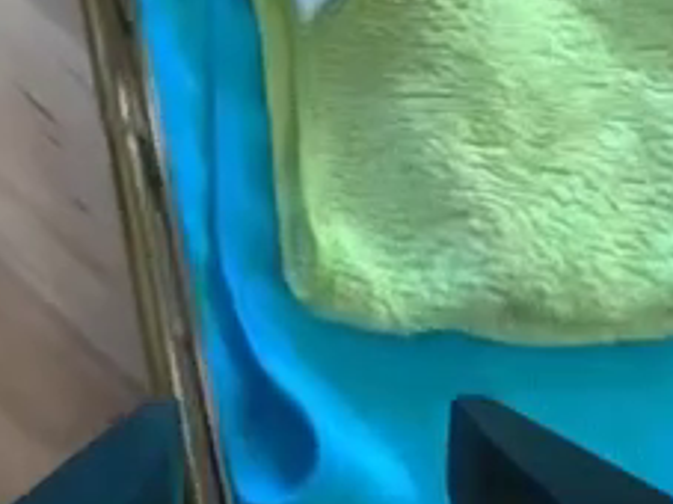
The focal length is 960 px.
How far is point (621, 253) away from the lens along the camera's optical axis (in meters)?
0.252

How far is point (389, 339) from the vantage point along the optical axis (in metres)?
0.245

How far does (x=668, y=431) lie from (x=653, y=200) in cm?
6.5

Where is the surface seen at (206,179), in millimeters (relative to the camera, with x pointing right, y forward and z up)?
(-33, 238, 18)

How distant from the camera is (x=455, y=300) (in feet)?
0.768

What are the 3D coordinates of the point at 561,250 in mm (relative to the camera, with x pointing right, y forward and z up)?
(55, 244, 0)

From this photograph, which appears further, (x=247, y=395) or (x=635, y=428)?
(x=635, y=428)

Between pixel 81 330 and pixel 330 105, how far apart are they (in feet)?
0.285

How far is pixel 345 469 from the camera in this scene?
0.221 meters

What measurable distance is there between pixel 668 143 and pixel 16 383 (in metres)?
0.182

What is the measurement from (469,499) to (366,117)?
0.152 meters

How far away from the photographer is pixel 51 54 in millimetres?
259

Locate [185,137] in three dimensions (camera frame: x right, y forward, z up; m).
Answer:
(-0.038, 0.239, 0.029)

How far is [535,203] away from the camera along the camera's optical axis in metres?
0.243

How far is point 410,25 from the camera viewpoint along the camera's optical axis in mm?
243

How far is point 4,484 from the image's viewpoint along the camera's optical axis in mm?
234

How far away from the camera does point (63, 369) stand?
0.244 meters

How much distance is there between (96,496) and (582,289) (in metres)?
0.189

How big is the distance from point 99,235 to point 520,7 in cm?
12.5
